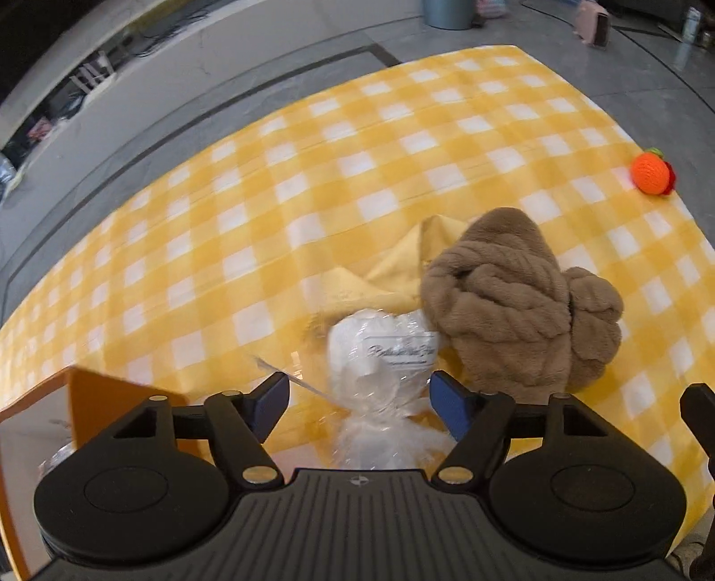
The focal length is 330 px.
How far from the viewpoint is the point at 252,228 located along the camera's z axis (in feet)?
0.881

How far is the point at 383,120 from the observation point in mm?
288

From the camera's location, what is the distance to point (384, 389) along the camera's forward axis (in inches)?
5.24

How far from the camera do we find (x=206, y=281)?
0.258 m

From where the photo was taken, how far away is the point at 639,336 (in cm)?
17.9

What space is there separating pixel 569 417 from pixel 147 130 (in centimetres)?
158.9

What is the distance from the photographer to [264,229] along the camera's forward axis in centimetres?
26.5

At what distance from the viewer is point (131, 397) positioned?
0.526ft

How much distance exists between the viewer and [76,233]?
3.178 ft

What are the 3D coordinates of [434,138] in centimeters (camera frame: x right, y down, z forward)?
(6.7, -14.4, 26.9)

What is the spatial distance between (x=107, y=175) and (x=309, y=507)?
1557mm

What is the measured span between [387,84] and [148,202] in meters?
0.299

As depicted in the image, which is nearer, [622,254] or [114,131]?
[622,254]

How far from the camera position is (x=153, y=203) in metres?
0.313

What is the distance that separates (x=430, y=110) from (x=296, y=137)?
13.4cm

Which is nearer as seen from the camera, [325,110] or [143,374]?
[143,374]

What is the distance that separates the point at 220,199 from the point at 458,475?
30.7cm

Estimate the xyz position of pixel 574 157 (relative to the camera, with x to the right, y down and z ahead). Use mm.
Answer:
(196, -129, 237)

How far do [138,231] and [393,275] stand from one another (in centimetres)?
28.0

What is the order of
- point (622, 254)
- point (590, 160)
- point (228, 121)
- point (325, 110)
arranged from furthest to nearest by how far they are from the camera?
point (228, 121), point (325, 110), point (590, 160), point (622, 254)

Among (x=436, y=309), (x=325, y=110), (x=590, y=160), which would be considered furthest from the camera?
(x=325, y=110)

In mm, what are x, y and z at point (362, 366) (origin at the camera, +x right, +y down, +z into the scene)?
(2, 26, 132)

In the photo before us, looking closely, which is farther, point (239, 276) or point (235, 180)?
point (235, 180)
